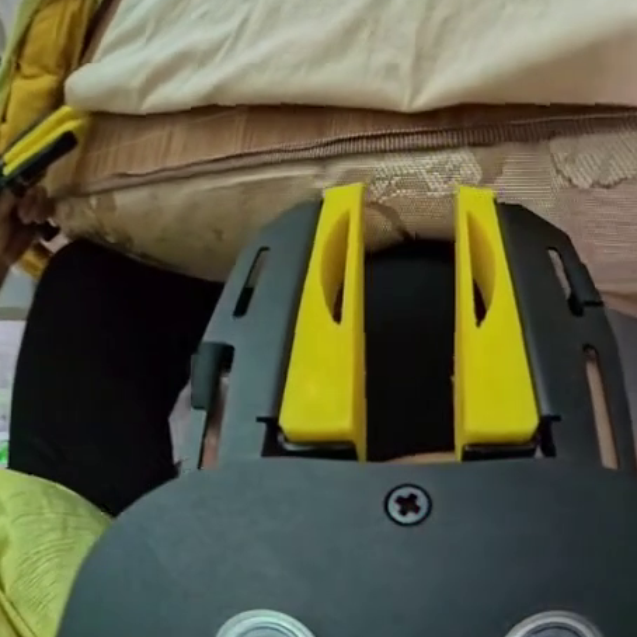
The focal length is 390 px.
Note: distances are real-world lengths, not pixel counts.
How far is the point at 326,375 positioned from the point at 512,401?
0.034 meters

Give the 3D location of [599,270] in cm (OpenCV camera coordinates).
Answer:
(17.7, -2.2, 20.5)

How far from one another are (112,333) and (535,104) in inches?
22.91

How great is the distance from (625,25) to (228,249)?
0.356 m

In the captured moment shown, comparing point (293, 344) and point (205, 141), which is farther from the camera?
point (205, 141)

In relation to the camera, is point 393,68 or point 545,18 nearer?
point 545,18

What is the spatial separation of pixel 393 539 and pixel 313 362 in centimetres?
3.6

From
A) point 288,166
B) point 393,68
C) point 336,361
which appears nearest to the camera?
point 336,361

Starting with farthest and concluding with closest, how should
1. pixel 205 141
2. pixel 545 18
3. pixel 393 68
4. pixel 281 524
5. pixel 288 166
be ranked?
pixel 205 141
pixel 288 166
pixel 393 68
pixel 545 18
pixel 281 524

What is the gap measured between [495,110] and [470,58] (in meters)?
0.035

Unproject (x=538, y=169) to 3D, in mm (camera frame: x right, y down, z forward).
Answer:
(120, -78, 179)

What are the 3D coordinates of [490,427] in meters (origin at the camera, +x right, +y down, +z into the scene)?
(0.028, 0.020, 0.064)

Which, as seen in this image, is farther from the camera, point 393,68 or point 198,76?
point 198,76

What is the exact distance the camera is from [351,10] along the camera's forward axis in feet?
0.726

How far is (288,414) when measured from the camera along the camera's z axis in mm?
73

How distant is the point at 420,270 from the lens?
244mm

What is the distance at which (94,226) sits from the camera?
515mm

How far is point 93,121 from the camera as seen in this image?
0.471 meters

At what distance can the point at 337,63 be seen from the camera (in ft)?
0.752

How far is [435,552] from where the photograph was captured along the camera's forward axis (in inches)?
1.93

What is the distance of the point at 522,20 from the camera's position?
0.492 ft

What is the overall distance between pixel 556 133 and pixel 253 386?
201mm

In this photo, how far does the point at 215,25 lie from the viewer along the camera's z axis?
0.317 metres
